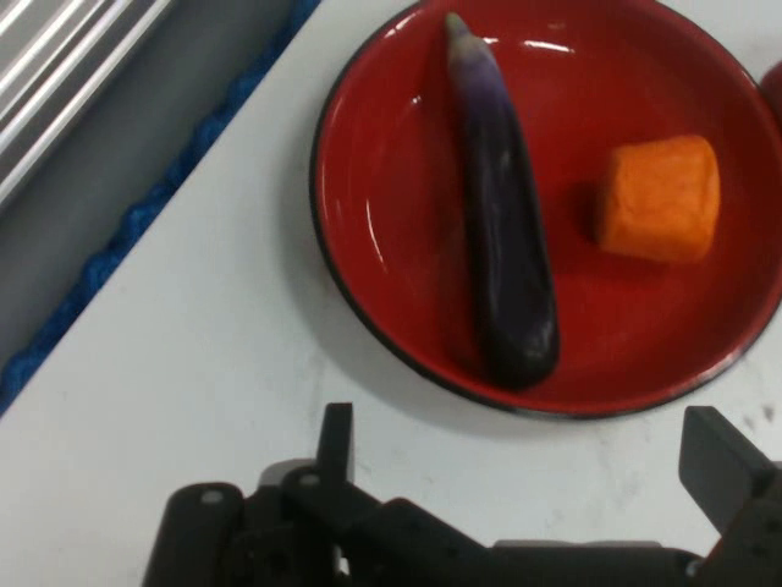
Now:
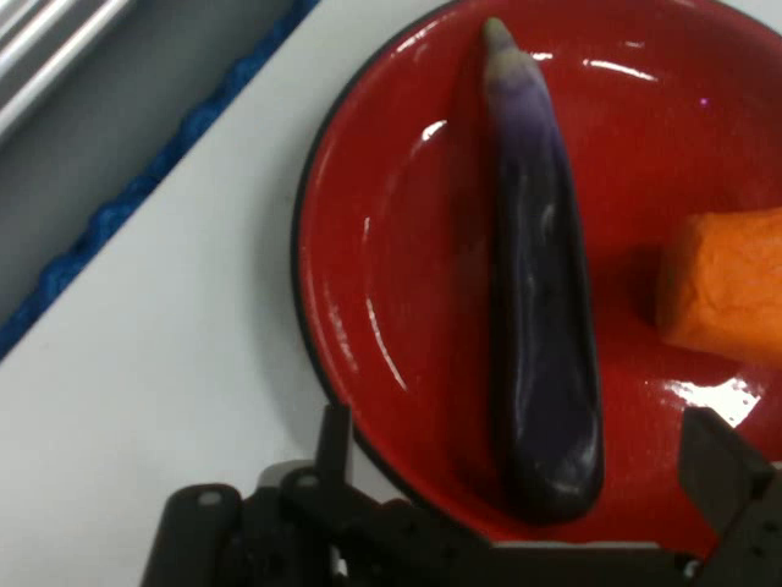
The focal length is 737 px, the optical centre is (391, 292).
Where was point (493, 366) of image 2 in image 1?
[471, 277]
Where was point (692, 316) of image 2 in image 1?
[617, 220]
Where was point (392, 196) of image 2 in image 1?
[383, 158]
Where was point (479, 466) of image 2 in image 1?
[467, 353]
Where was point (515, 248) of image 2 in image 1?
[481, 184]
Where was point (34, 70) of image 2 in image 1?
[78, 87]
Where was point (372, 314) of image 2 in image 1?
[374, 248]
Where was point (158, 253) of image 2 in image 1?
[201, 215]
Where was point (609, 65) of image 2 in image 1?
[540, 44]
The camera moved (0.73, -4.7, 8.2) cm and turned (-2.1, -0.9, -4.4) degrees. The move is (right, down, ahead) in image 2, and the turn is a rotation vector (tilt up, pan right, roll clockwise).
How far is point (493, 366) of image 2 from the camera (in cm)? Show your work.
Same point in image 1: (471, 277)
Lens distortion: small
Without the rotation = (471, 277) rotated by (2.1, 0.9, 4.4) degrees = (485, 257)
Disparity in y = 257 - 366 = -109 px
Pixels from centre = 257 - 292 = -35 px
Depth = (focal length · move down - pixels from centre · move ahead) / disparity = (737 · (-4.7) - (-35) · 8.2) / (-109) = (-3463.9 - (-287)) / (-109) = -3176.9 / (-109) = 29.1 cm
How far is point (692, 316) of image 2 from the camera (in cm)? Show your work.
Same point in image 1: (617, 220)
Lens distortion: small
Without the rotation = (617, 220) rotated by (2.1, 0.9, 4.4) degrees = (637, 210)
Disparity in y = 210 - 316 = -106 px
Pixels from centre = 210 - 292 = -82 px
Depth = (focal length · move down - pixels from centre · move ahead) / disparity = (737 · (-4.7) - (-82) · 8.2) / (-106) = (-3463.9 - (-672.4)) / (-106) = -2791.5 / (-106) = 26.3 cm
